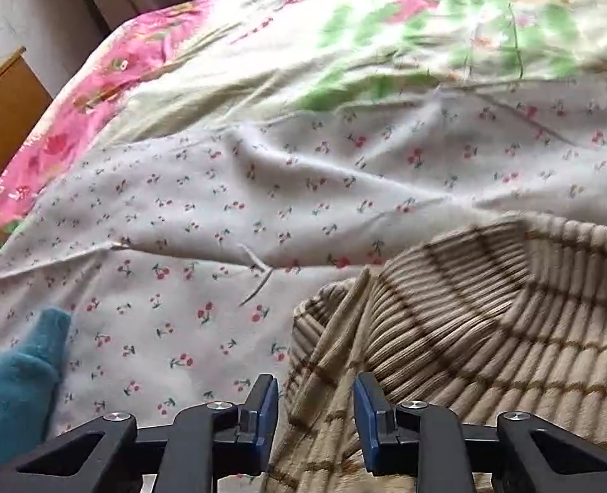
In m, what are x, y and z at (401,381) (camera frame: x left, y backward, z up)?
(-0.046, -0.212, -0.063)

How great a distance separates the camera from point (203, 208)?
1.379 ft

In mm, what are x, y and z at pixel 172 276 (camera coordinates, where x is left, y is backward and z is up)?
(109, -381, -24)

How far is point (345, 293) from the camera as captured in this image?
292mm

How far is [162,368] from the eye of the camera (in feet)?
1.06

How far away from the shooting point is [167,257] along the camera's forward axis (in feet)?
1.29

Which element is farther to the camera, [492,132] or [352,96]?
[352,96]

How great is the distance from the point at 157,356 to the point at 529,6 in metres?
0.56

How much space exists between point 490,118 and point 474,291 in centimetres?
20.5

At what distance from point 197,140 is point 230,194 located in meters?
0.11

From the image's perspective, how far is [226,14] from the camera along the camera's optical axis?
0.90m

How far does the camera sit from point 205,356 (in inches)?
12.71

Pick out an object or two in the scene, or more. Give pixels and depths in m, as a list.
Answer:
- garment (534, 328): 0.205 m

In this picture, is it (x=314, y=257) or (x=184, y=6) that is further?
(x=184, y=6)

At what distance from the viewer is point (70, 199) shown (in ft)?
1.68

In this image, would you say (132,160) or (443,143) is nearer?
(443,143)

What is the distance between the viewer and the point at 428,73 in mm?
420

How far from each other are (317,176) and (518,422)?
32.5 cm
